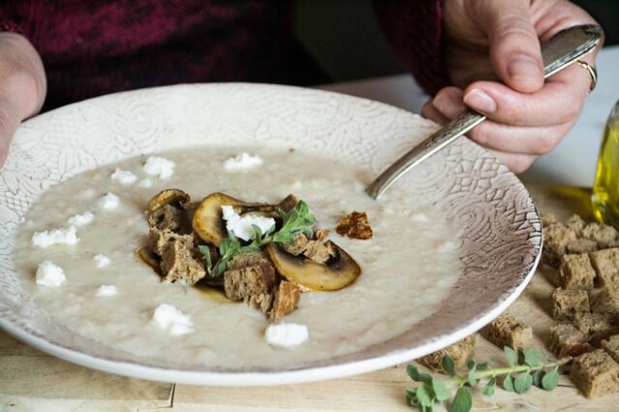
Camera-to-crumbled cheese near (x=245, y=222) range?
approximately 54.0 centimetres
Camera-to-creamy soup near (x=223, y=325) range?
approximately 49.8 centimetres
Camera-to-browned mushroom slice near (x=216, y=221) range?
approximately 54.9 centimetres
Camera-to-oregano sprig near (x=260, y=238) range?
approximately 53.1 centimetres
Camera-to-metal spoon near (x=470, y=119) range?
approximately 63.1 centimetres
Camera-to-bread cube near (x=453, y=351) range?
approximately 51.6 centimetres
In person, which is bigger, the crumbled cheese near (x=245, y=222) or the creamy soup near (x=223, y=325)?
the creamy soup
